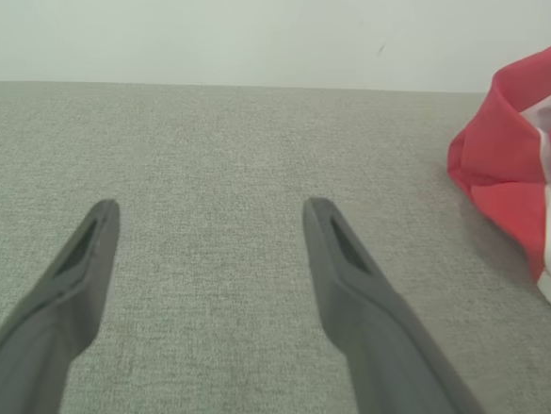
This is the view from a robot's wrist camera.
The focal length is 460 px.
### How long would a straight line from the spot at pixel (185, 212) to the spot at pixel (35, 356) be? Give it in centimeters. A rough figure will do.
approximately 20 centimeters

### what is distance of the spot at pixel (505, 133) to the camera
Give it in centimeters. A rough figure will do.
approximately 27 centimeters

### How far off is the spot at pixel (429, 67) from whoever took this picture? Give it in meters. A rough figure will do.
approximately 0.67 meters

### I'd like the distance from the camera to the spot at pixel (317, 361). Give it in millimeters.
approximately 204 millimeters

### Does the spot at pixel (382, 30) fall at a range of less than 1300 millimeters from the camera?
yep

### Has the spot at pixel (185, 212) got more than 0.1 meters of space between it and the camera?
yep

